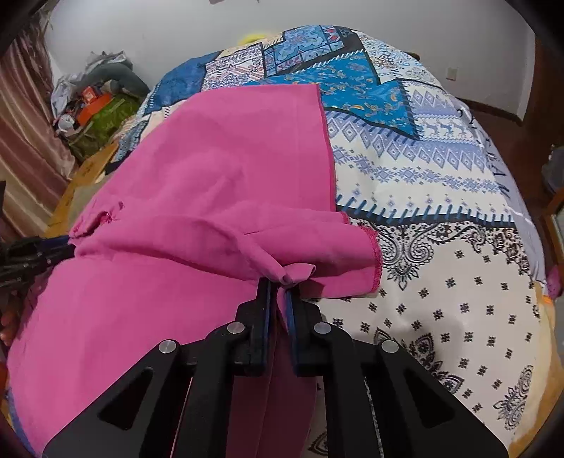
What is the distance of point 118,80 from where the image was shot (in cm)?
93.0

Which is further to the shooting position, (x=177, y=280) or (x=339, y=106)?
(x=339, y=106)

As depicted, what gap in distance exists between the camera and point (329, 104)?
0.207 meters

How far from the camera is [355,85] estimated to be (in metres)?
0.247

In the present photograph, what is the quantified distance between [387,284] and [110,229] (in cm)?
21.3

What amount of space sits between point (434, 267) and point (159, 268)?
0.188m

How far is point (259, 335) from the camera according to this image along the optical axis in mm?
74

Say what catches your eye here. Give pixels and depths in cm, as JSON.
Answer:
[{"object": "patterned bedcover", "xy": [441, 197], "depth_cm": 14.8}, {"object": "pink pants", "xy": [197, 197], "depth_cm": 15.4}]

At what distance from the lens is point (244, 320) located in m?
0.084

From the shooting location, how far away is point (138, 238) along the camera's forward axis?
12.7 centimetres

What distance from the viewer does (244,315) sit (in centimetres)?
8.6

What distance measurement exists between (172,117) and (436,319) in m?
0.303

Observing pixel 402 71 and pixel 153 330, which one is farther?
pixel 402 71

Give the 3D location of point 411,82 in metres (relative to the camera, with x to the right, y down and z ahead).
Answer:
(0.199, -0.223, 0.214)

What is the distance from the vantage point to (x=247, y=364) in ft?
0.209

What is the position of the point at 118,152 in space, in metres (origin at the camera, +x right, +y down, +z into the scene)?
(-0.427, -0.223, 0.448)

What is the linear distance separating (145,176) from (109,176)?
0.327m

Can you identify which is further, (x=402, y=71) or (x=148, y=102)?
(x=148, y=102)
